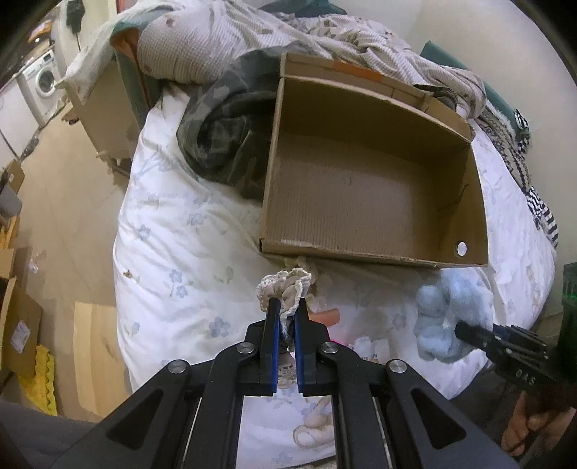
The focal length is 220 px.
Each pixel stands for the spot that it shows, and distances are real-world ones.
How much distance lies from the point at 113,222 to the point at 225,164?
0.770 metres

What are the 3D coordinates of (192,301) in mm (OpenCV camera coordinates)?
(-100, 59, 218)

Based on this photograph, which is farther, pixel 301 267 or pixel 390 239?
pixel 390 239

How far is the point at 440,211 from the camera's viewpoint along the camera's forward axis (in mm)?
295

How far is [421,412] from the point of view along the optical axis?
4.5cm

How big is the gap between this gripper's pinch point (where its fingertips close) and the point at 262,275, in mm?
111

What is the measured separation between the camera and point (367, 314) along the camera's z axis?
0.242m

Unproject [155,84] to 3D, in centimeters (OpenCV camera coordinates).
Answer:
(-29.4, -36.3, 33.9)

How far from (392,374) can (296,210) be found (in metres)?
0.233

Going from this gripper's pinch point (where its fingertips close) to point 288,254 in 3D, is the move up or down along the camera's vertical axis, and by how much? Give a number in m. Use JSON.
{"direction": "up", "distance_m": 0.025}

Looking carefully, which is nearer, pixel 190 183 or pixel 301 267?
pixel 301 267

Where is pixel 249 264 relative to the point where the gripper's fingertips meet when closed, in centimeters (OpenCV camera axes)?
(-4.0, -1.4, 11.1)

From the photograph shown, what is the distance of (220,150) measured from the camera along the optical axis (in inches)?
10.18

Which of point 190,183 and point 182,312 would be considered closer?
point 182,312

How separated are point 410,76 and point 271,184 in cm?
50.2

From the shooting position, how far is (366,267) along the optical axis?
254 mm

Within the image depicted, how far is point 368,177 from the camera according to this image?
295 millimetres

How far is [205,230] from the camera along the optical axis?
0.817 ft

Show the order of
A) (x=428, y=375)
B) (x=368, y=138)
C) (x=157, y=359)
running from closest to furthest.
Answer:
(x=157, y=359)
(x=428, y=375)
(x=368, y=138)

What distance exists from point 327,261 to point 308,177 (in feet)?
0.374

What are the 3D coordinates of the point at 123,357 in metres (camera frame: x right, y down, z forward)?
(-0.184, 0.127, 0.177)

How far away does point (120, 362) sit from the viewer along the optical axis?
414mm

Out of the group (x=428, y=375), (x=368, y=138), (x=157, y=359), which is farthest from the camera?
(x=368, y=138)

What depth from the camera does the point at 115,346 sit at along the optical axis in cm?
42.7

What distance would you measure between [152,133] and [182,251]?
0.845ft

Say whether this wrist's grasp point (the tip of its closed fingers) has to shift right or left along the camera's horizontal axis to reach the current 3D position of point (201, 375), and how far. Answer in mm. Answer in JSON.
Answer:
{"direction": "left", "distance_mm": 30}

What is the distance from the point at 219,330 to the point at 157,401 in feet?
0.552
